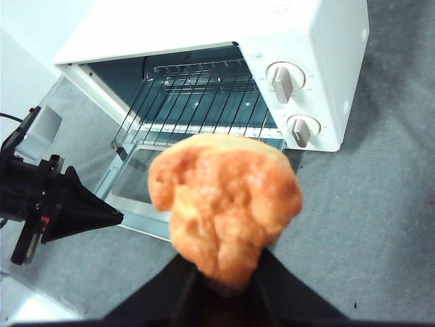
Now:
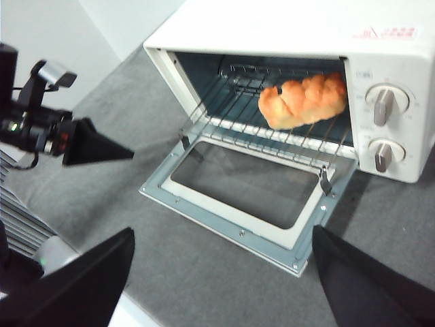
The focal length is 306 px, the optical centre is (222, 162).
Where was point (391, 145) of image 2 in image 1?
[305, 119]
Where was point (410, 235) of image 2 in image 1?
[343, 201]
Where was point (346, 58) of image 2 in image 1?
[237, 43]
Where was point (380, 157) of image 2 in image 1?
[297, 132]
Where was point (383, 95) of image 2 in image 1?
[277, 73]
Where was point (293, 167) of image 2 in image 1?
hidden
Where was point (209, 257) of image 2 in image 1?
[163, 265]
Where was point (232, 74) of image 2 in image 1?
[158, 76]
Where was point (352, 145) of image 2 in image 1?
[275, 126]
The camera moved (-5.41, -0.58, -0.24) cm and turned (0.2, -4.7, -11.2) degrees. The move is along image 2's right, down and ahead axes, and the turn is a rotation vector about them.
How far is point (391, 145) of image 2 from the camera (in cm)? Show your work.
Match in image 1: (305, 119)
Lens distortion: small
With the camera's turn undone = (305, 119) rotated by (-0.2, 4.7, 11.2) degrees = (339, 139)
Disparity in x = 339 - 391 = -52 px
Pixels from centre = 339 - 222 = 117 px
Depth = (focal length * move right - pixels from centre * move ahead) / disparity = (306 * (-5.41) - 117 * (-0.24)) / (-52) = (-1655.46 - (-28.08)) / (-52) = -1627.38 / (-52) = 31.3 cm
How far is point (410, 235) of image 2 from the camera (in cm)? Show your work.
Match in image 1: (343, 201)
Lens distortion: small
With the camera's turn undone = (343, 201) rotated by (-0.2, 4.7, 11.2) degrees = (362, 230)
Disparity in x = 362 - 410 = -48 px
Pixels from centre = 362 - 222 = 140 px
Depth = (focal length * move right - pixels from centre * move ahead) / disparity = (306 * (-5.41) - 140 * (-0.24)) / (-48) = (-1655.46 - (-33.6)) / (-48) = -1621.86 / (-48) = 33.8 cm
